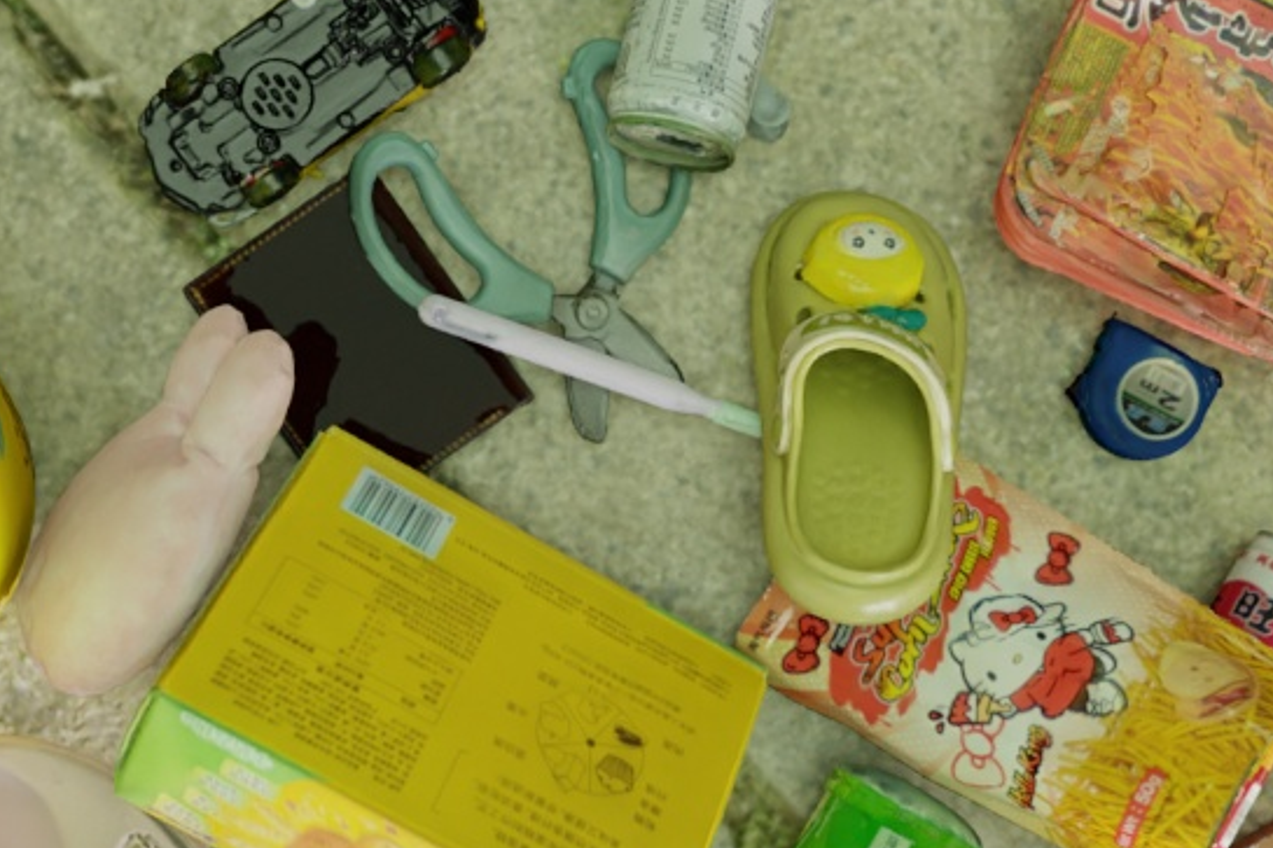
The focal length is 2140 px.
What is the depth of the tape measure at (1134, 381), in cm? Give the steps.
Edges: (1081, 369), (1197, 433)
Real size parallel to the image plane ≈ 5.7 cm
Size in pixels = sqrt((1197 - 1081)^2 + (433 - 369)^2) = 132 px
Distance = focal length * real size / size in pixels = 2140 * 5.7 / 132 = 92.4 cm
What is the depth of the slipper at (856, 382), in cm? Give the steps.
Edges: (856, 191), (856, 625)
Real size parallel to the image plane ≈ 17.4 cm
Size in pixels = 625 - 191 = 434 px
Distance = focal length * real size / size in pixels = 2140 * 17.4 / 434 = 85.8 cm
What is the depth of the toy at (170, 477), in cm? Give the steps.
Edges: (273, 332), (48, 680)
Real size parallel to the image plane ≈ 16.2 cm
Size in pixels = sqrt((273 - 48)^2 + (680 - 332)^2) = 414 px
Distance = focal length * real size / size in pixels = 2140 * 16.2 / 414 = 83.7 cm
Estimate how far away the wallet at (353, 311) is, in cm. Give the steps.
Edges: (276, 220), (444, 461)
Real size parallel to the image plane ≈ 12.2 cm
Size in pixels = sqrt((444 - 276)^2 + (461 - 220)^2) = 294 px
Distance = focal length * real size / size in pixels = 2140 * 12.2 / 294 = 88.8 cm
